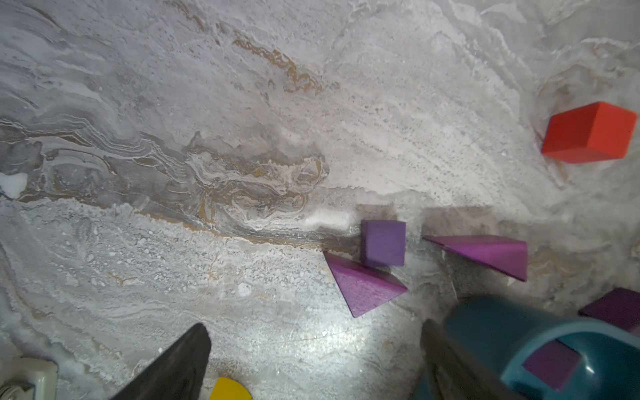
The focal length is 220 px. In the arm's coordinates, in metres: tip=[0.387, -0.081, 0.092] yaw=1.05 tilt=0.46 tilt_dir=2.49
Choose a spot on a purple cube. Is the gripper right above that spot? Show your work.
Purple cube: at (383, 236)
Going straight down, the gripper lands at: (308, 273)
Gap right in the image ≈ 0.053 m
Gap up in the image ≈ 0.028 m
Image right, in the arm's axes = (cos(yaw), sin(yaw)) = (cos(1.05), sin(1.05)) = (0.498, 0.867)
Image up, in the arm's axes = (-sin(yaw), cos(yaw)) = (-0.867, 0.498)
Move = gap right × image right + gap up × image up = 0.053 × (0.498, 0.867) + 0.028 × (-0.867, 0.498) = (0.002, 0.060) m
Goal = tip + move = (0.387, -0.081) + (0.002, 0.060) = (0.389, -0.021) m
Distance to move = √(0.002² + 0.060²) = 0.060 m
Lined up (within 0.02 m)? 0.060 ≥ 0.02, so no
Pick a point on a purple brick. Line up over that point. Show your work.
Purple brick: at (554, 361)
Going straight down, the gripper lands at: (308, 273)
Gap right in the image ≈ 0.174 m
Gap up in the image ≈ -0.055 m
Image right, in the arm's axes = (cos(yaw), sin(yaw)) = (cos(1.05), sin(1.05)) = (0.498, 0.867)
Image up, in the arm's axes = (-sin(yaw), cos(yaw)) = (-0.867, 0.498)
Move = gap right × image right + gap up × image up = 0.174 × (0.498, 0.867) + (-0.055) × (-0.867, 0.498) = (0.134, 0.123) m
Goal = tip + move = (0.387, -0.081) + (0.134, 0.123) = (0.521, 0.042) m
Distance to move = √(0.134² + 0.123²) = 0.182 m
Lined up to begin with (within 0.02 m)? 0.182 ≥ 0.02, so no
